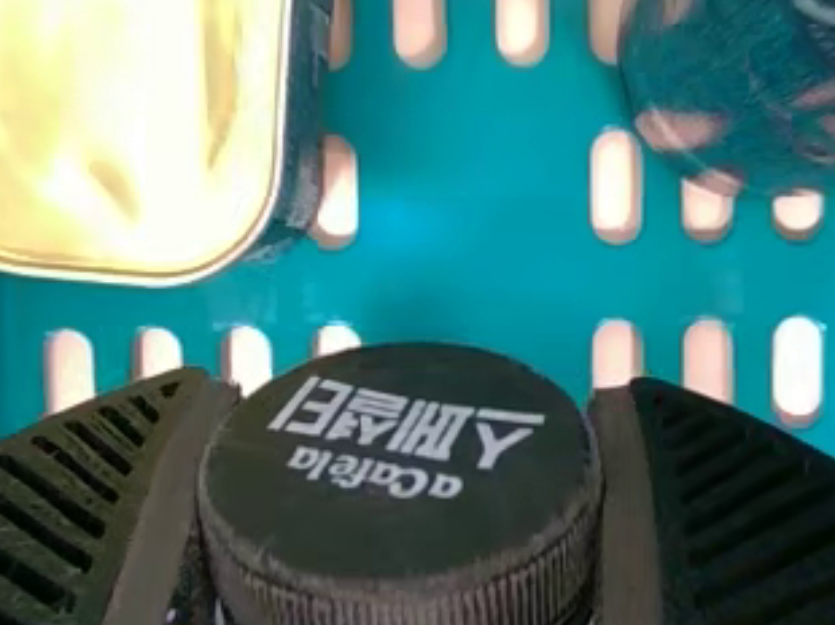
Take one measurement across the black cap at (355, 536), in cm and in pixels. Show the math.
Physical span ≈ 3.7 cm
Edges: (206, 536), (596, 536)
Span in the image = 596 - 206 = 390 px
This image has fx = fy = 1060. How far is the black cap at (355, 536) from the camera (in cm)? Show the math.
Depth = focal length * physical span / span in the image = 1060 * 3.7 / 390 = 10.1 cm
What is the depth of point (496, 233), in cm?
21.0
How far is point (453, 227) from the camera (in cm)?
21.0
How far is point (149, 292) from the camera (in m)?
0.210
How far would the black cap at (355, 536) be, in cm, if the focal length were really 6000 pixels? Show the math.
Depth = focal length * physical span / span in the image = 6000 * 3.7 / 390 = 56.9 cm
